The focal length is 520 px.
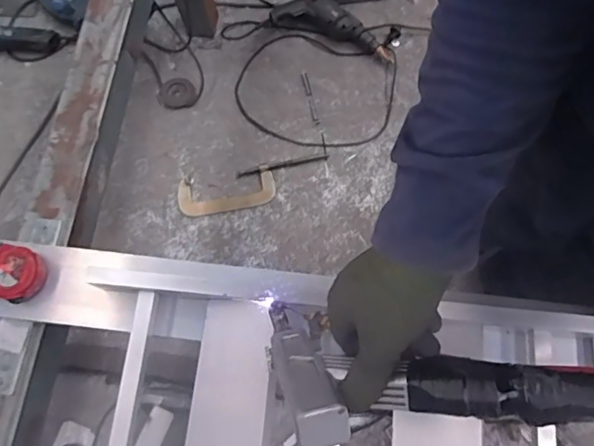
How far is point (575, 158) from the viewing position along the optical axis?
0.476 m

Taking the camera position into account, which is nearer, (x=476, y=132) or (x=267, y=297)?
(x=476, y=132)

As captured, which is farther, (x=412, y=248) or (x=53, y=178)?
(x=53, y=178)

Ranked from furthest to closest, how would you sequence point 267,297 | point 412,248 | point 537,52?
point 267,297
point 412,248
point 537,52

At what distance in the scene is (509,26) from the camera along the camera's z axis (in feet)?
1.054

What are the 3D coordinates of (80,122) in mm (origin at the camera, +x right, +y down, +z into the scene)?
(-347, -162, 842)

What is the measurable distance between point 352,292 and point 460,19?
0.209 m

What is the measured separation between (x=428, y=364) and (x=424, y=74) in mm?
227

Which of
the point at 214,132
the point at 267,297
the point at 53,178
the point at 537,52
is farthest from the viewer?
the point at 214,132

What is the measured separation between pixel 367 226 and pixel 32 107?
935 millimetres

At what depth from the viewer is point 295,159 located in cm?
131.7

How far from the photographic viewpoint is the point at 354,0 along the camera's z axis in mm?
1433

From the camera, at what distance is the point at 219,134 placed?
4.423 ft

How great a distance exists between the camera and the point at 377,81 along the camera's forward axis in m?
1.374

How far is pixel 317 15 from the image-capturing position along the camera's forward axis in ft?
4.507

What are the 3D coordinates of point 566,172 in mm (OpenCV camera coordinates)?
(257, -48, 488)

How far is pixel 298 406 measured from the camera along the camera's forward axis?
40.0 centimetres

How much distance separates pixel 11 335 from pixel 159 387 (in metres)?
0.472

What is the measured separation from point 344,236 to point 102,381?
2.086 feet

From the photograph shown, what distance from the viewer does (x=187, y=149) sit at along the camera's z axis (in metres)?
1.347

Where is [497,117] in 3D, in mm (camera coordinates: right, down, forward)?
(135, -71, 343)

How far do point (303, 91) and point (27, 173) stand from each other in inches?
29.42

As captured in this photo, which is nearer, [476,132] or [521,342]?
[476,132]
